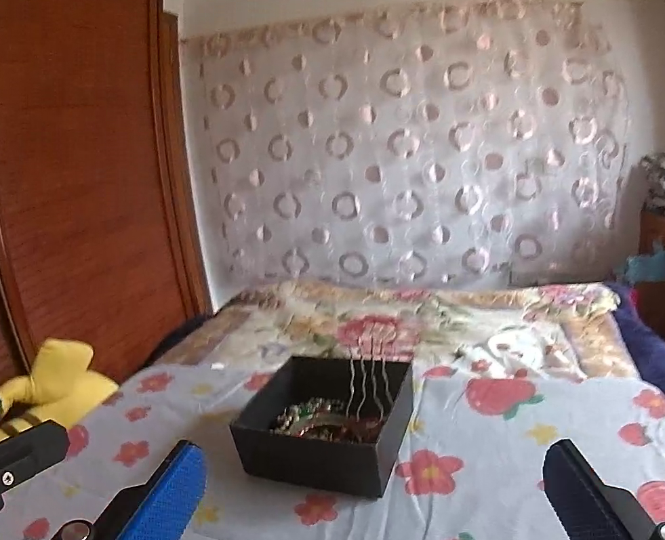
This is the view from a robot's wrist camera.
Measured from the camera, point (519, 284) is 205 cm away.
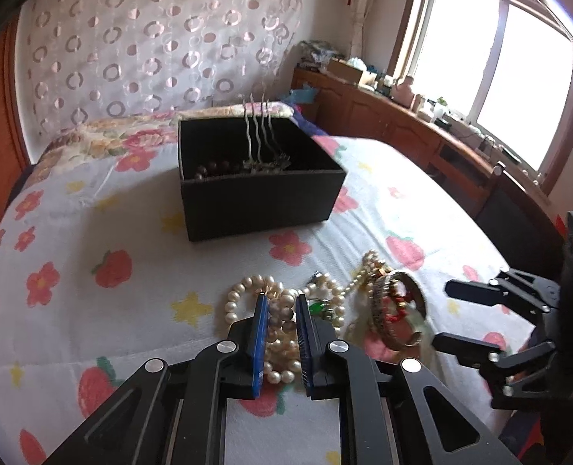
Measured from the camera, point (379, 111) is 130 cm away.
